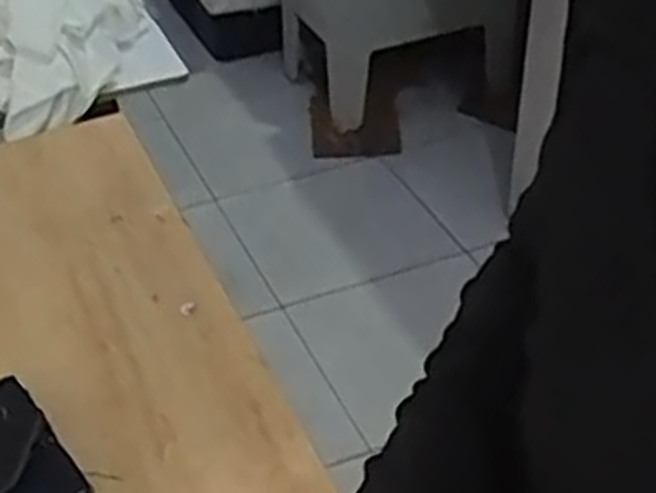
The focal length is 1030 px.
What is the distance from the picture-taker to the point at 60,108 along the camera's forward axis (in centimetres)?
100.8

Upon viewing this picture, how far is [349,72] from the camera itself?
94.50 inches

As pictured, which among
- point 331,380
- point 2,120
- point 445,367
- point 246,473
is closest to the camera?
point 445,367

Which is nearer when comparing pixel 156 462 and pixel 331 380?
pixel 156 462

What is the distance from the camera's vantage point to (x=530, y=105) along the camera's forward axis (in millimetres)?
1984

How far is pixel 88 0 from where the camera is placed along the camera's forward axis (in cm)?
104.7

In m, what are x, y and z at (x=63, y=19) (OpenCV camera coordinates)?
(-0.260, -0.224, 1.015)

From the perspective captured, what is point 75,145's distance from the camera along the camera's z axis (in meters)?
0.993

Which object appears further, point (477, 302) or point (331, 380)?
point (331, 380)

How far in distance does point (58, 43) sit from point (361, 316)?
1125 mm

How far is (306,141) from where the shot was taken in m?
2.544

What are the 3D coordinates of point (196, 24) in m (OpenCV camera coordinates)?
(-0.360, -0.607, 2.841)

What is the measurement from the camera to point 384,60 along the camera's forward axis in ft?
8.004

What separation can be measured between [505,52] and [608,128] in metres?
2.248

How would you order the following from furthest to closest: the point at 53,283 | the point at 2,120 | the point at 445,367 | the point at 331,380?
the point at 331,380, the point at 2,120, the point at 53,283, the point at 445,367

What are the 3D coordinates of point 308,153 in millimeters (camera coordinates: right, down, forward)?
(-49, -225, 2524)

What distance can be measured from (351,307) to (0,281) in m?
1.256

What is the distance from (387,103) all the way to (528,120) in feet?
1.711

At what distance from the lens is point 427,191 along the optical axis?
7.642ft

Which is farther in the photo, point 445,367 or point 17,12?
point 17,12

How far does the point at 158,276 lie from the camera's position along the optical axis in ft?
2.698

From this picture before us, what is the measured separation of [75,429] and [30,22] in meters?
0.473

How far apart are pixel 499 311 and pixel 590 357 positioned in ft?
0.178
